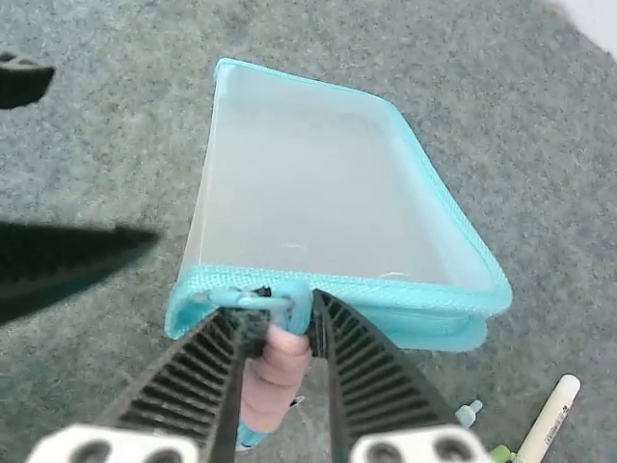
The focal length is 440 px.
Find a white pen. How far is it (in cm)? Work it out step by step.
Position in the image: (549, 415)
Edges: (538, 416), (559, 428)
Apparent size = sqrt((559 - 538)^2 + (428 - 416)^2) = 24 px
True size: about 1.5 cm
Depth = focal length * true size / apparent size = 440 * 1.5 / 24 = 27.5 cm
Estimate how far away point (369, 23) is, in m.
0.350
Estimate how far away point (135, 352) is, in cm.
26.3
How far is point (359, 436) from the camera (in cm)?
8.2
